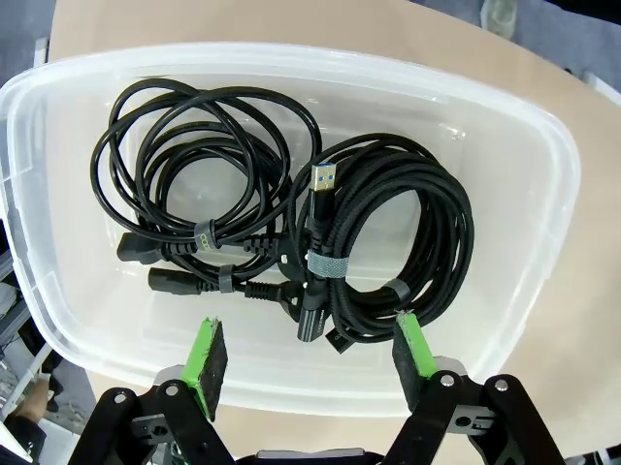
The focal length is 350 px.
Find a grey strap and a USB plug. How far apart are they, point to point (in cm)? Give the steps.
Grey strap: pixel (326, 264), depth ≈ 19.0 cm
USB plug: pixel (324, 183), depth ≈ 18.6 cm
Gap across the image ≈ 4.4 cm
Depth gap = 19.0 - 18.6 = 0.4 cm
Distance = √(gap across the image² + depth gap²) = √(4.4² + 0.4²) = 4.4 cm
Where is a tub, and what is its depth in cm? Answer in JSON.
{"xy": [505, 173], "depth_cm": 19.3}
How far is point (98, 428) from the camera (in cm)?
7.7
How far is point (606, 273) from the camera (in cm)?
29.7
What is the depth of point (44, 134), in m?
0.175
